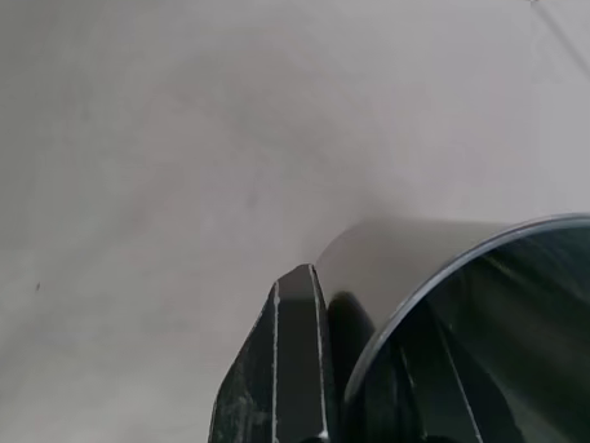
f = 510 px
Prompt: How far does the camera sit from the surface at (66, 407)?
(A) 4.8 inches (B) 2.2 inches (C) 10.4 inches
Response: A

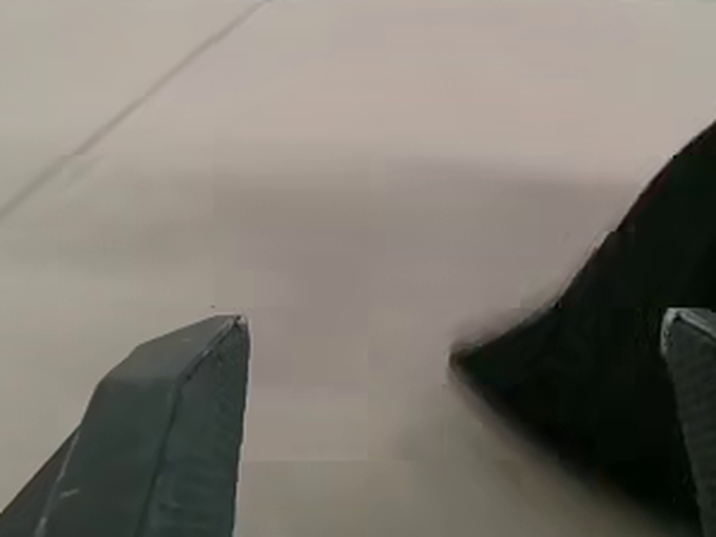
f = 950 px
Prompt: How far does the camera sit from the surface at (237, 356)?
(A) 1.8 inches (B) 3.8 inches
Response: B

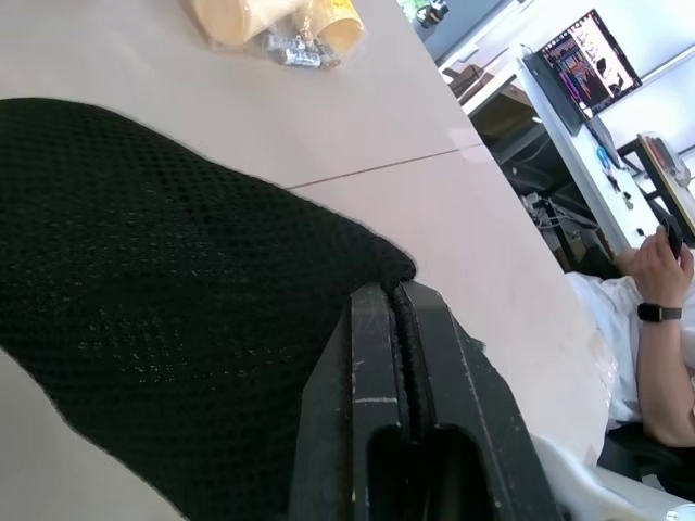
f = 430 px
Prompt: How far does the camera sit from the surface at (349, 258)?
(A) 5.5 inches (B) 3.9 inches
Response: B

